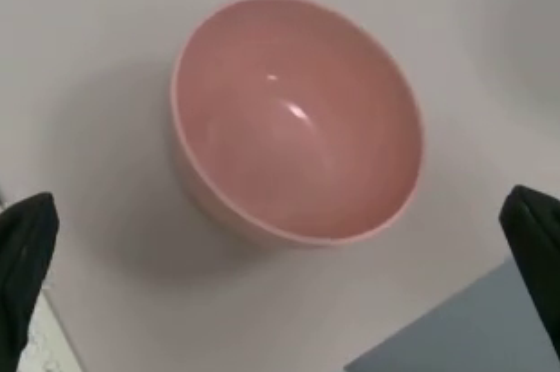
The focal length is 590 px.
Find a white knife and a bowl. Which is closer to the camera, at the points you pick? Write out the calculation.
White knife: at (49, 365), depth ~ 29.8 cm
Bowl: at (293, 103), depth ~ 38.1 cm
Depths: 29.8 < 38.1
Closer: white knife
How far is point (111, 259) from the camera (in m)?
0.334
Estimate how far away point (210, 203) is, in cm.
30.0
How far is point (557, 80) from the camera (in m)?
0.508
